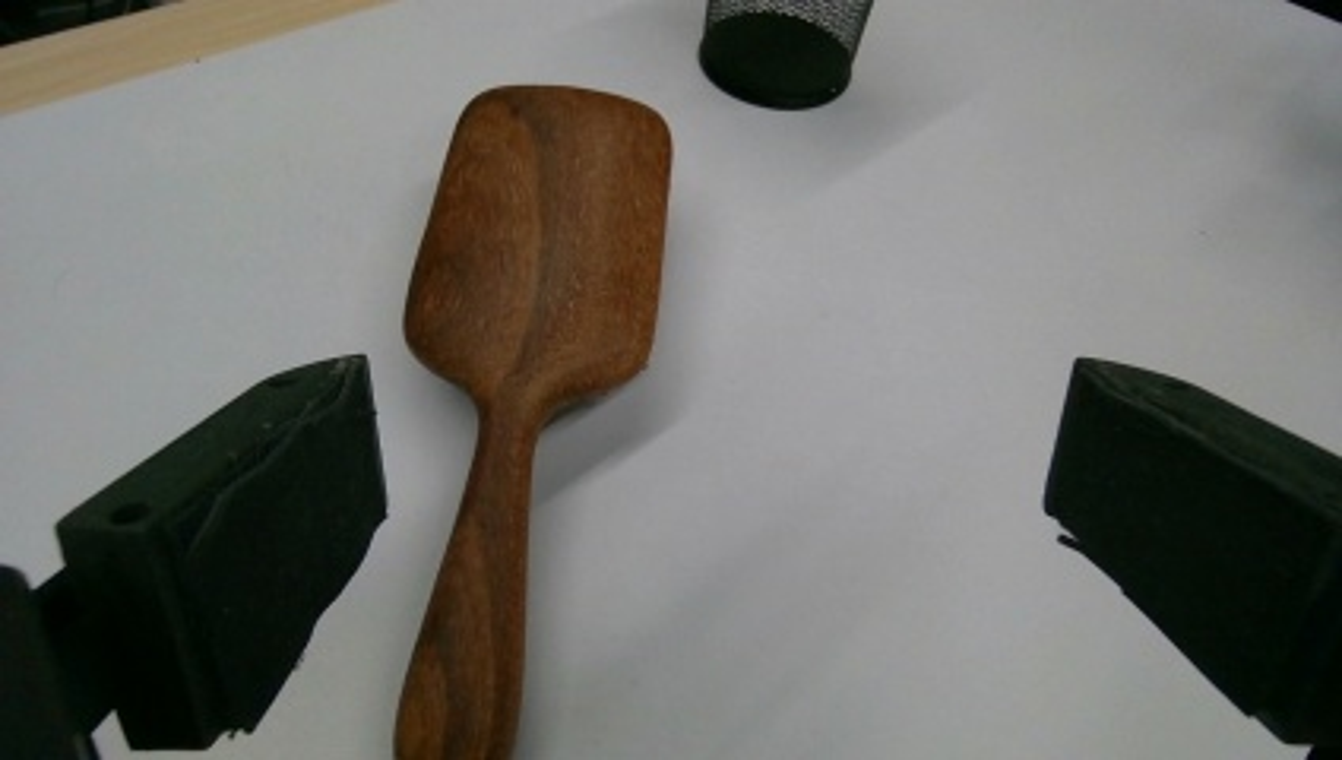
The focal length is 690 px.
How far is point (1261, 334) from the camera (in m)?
0.293
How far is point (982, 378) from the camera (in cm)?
26.6
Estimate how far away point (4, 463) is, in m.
0.214
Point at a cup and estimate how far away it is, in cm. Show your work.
Pixel: (780, 42)
Opposite edges: (701, 55), (852, 55)
Size in pixels = 852 - 701 = 151 px
True size ~ 7.7 cm
Distance = focal length * true size / size in pixels = 690 * 7.7 / 151 = 35.2 cm
